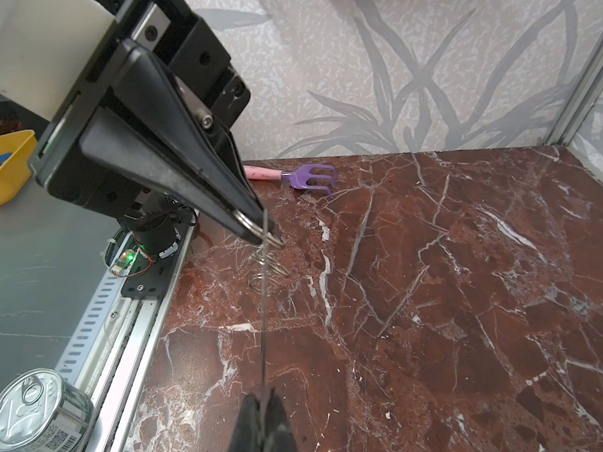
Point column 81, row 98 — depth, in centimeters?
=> 11.8
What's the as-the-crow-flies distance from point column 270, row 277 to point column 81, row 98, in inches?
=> 14.8
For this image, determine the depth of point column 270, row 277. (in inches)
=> 18.5
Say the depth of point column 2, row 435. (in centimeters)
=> 25.8
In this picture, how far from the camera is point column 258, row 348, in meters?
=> 0.392
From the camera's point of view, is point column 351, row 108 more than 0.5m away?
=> yes
